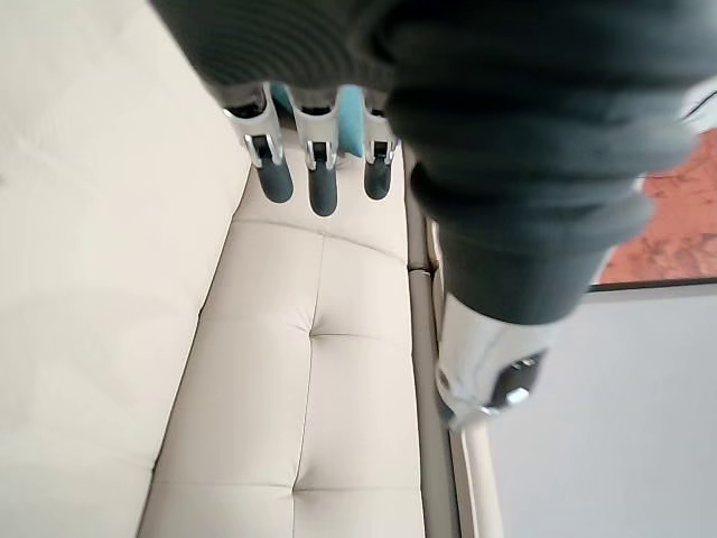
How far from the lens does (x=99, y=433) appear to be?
13.74 inches

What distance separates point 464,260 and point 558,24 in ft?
0.118

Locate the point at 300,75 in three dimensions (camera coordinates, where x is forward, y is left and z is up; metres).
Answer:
(0.064, 0.013, 0.038)

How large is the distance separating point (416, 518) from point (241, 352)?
14.18 inches

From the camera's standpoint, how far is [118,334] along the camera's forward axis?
0.381 meters

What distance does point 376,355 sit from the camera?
61.6 centimetres

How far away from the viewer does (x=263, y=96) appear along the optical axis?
0.401 feet

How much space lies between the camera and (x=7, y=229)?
26.3 centimetres

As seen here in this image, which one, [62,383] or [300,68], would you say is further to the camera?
[62,383]

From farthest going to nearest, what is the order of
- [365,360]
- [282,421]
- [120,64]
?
1. [365,360]
2. [282,421]
3. [120,64]

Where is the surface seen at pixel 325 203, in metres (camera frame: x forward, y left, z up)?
(0.194, 0.025, 0.043)

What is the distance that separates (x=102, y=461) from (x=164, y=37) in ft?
1.746

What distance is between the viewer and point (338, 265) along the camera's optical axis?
686 mm

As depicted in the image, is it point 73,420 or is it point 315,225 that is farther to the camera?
point 315,225

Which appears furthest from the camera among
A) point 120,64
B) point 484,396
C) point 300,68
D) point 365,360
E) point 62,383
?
point 365,360

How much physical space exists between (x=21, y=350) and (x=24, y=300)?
4.0cm

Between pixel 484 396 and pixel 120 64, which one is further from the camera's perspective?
pixel 120 64

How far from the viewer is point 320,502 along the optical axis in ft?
1.521

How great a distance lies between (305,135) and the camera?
16.2 cm

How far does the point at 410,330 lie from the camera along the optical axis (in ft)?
2.262

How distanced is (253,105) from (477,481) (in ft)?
1.961

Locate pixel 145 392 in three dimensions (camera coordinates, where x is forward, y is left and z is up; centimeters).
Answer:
(42.8, 28.1, -14.4)

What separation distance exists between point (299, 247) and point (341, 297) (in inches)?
5.15
